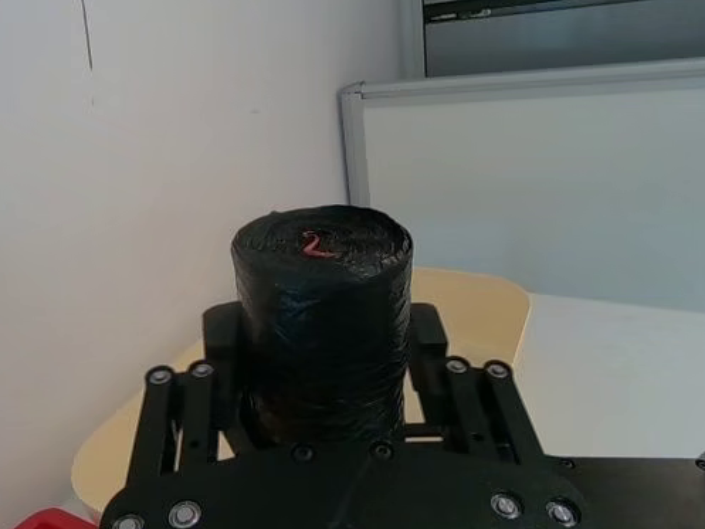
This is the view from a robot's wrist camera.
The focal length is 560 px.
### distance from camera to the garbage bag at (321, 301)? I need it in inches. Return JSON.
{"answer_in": 5.4}

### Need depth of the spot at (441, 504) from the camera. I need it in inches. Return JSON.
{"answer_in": 4.2}

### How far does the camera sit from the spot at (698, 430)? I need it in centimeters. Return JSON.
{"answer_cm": 48.3}

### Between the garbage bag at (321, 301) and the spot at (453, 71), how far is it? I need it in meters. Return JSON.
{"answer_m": 0.886}

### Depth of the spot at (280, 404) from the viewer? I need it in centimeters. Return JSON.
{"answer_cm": 15.0}

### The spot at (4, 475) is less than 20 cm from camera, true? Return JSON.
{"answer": false}

